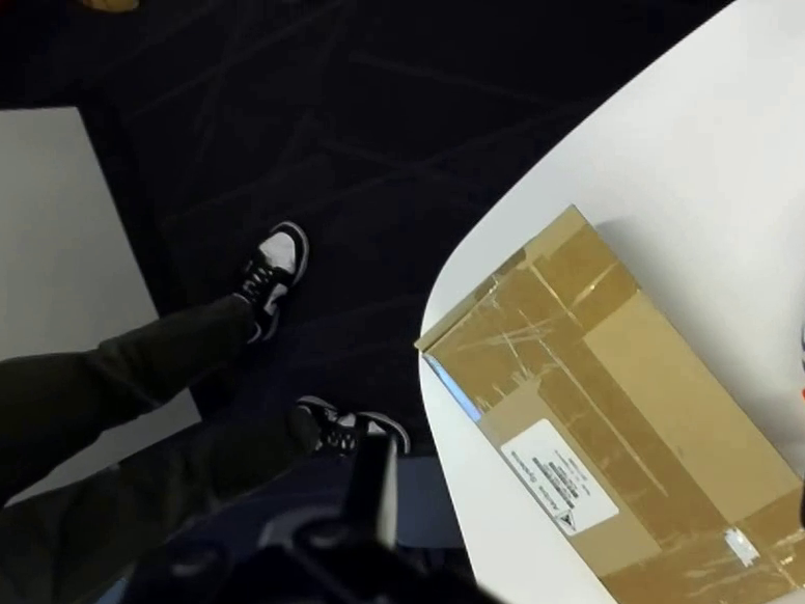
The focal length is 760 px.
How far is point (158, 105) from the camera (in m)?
1.65
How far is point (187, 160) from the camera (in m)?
1.66
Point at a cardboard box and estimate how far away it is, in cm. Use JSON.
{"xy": [667, 489], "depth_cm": 46.1}
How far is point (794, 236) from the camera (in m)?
0.44
